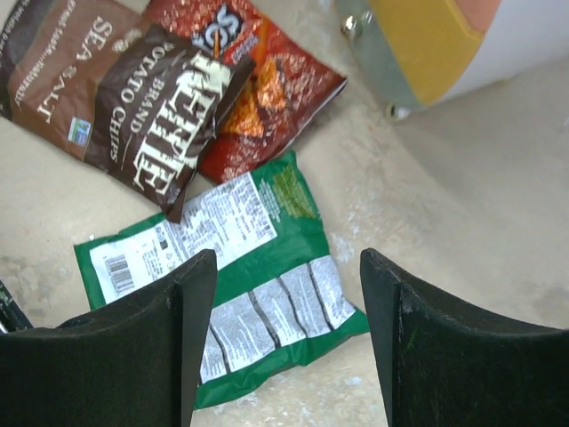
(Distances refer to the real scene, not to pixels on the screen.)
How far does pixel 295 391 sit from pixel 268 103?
279 millimetres

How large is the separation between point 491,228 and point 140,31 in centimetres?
40.9

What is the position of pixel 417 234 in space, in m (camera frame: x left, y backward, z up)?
(-0.128, -0.353, -0.016)

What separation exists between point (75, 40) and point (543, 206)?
20.16 inches

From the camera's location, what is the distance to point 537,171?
36.2 cm

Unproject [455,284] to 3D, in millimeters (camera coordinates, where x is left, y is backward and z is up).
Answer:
(-163, -343, -65)

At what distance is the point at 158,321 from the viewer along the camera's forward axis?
3.34 inches

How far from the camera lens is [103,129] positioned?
345 mm

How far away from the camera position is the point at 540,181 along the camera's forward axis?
1.181 feet

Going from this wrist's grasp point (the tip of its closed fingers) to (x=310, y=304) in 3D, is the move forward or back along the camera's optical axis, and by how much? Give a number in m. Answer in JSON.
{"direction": "forward", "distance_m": 0.146}

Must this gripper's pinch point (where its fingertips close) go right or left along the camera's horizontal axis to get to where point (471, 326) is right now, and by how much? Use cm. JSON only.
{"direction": "right", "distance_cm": 3.6}

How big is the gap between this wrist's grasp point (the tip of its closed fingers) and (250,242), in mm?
171

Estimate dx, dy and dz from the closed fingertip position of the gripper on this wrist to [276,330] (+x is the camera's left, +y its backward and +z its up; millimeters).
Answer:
(11, -162, -84)

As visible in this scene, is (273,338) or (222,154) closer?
(273,338)

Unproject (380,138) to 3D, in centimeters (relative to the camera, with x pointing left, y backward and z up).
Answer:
(-9.5, -37.1, 8.5)

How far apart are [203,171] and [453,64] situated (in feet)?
0.797

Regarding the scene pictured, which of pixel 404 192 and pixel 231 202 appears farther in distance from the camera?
pixel 404 192

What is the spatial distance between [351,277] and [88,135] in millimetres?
303

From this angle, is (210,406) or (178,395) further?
(210,406)

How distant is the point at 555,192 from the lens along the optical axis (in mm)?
358

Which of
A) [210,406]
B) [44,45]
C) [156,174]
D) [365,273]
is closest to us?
[365,273]

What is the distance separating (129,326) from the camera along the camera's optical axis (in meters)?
0.071

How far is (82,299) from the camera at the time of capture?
0.347 m

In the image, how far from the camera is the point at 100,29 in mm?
356

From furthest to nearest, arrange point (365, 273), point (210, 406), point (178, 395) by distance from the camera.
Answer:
point (210, 406) → point (365, 273) → point (178, 395)

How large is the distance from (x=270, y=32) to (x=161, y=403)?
36.5 centimetres

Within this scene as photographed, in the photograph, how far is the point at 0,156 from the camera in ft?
1.231
